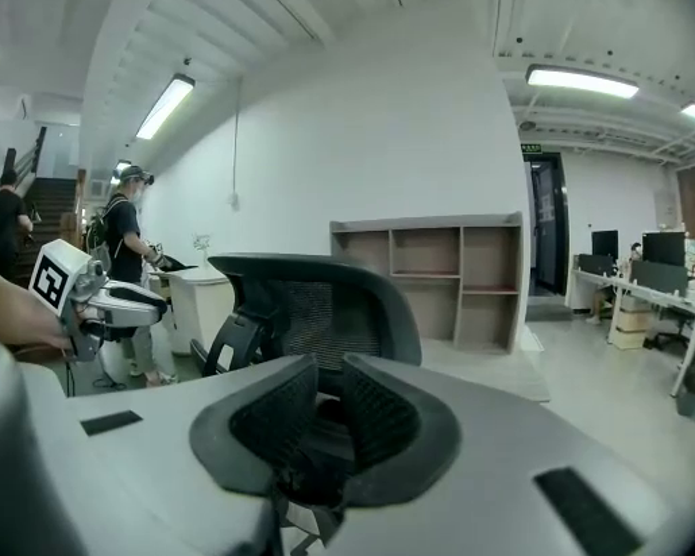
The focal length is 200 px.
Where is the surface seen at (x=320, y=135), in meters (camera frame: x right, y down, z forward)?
(-0.160, -0.921, 1.127)

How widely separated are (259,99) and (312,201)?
1210mm

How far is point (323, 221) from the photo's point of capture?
1.21 m

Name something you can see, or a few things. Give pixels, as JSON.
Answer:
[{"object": "backrest", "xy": [323, 302]}]

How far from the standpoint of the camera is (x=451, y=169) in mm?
874

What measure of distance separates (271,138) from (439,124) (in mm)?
1199

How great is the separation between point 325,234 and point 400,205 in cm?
47.0

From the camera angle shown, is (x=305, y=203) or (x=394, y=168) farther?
(x=305, y=203)

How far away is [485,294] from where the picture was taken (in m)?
0.85

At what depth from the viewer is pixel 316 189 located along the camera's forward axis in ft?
3.94

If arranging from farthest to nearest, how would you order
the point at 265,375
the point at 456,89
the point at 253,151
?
the point at 253,151 → the point at 456,89 → the point at 265,375

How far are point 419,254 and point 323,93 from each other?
4.072 ft

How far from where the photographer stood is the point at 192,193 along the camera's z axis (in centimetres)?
190.4

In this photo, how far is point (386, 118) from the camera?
943 mm

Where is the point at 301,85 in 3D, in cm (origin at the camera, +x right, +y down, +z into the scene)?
(-31.2, -143.1, 111.3)

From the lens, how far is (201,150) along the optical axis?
1.74 metres

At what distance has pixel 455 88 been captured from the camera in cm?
76.1

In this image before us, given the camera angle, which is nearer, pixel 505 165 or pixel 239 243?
pixel 505 165
